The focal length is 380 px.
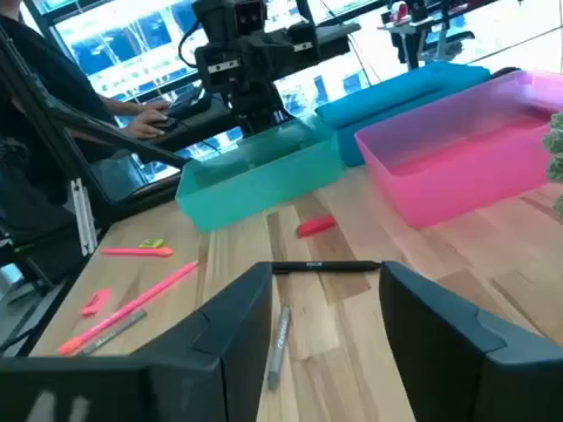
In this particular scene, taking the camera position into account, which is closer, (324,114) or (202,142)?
(324,114)

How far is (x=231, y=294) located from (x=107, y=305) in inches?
18.89

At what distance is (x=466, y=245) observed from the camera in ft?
1.164

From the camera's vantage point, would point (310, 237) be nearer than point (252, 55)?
Yes

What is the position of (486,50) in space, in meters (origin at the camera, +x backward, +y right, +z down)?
(-3.157, 1.743, -1.364)

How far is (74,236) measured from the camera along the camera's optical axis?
30.87 inches

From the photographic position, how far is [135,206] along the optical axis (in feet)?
2.545

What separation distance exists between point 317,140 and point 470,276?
17.30 inches

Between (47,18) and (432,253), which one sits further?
(47,18)

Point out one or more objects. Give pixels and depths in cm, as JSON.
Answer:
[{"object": "dark pen", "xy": [325, 269], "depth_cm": 39.7}]

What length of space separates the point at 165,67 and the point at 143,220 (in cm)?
284.3

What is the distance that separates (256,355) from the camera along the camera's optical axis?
83 mm

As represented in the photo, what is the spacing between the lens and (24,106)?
66.2 centimetres

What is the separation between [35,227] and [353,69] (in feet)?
9.519

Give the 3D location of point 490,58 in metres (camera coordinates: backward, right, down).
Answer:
(-3.189, 1.801, -1.318)

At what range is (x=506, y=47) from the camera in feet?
10.387

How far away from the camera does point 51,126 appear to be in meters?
0.683

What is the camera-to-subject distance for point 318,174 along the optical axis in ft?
1.854
